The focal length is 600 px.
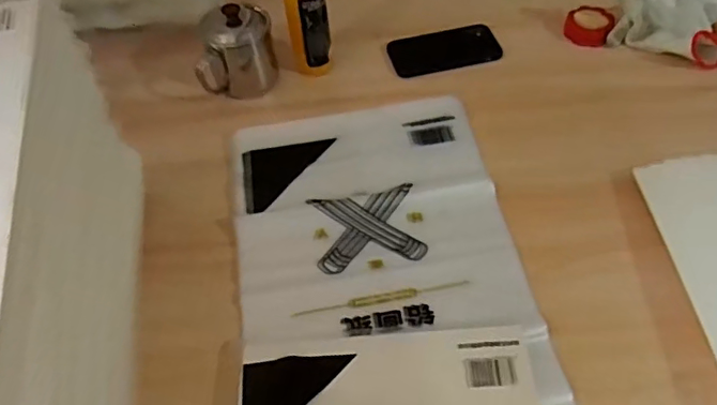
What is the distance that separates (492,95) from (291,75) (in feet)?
0.88

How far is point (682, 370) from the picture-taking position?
0.52 m

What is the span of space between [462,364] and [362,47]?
1.537ft

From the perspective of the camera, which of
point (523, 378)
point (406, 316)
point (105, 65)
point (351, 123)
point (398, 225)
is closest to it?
point (523, 378)

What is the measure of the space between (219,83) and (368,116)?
0.20m

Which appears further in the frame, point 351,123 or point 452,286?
point 351,123

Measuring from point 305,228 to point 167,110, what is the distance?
0.858 feet

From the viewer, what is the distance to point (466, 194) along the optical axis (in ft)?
2.14

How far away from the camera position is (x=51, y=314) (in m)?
0.38

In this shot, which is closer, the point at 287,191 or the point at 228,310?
the point at 228,310

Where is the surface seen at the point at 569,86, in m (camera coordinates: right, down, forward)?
(0.274, -0.150, 0.768)

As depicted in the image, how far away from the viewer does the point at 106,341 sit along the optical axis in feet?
1.54

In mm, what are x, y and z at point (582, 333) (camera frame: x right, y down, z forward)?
(211, 124, 559)

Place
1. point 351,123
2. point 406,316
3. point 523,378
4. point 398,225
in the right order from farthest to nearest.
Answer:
1. point 351,123
2. point 398,225
3. point 406,316
4. point 523,378

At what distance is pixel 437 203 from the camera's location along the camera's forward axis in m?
0.65

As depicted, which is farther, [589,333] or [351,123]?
[351,123]

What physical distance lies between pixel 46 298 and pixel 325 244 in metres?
0.30

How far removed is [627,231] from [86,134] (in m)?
0.53

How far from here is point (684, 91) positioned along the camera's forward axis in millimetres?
733

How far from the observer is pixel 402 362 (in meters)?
0.53

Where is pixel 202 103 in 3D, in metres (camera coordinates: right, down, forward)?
(-0.201, -0.128, 0.782)

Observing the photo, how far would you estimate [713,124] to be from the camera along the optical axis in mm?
699

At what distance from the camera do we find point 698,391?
1.668 feet
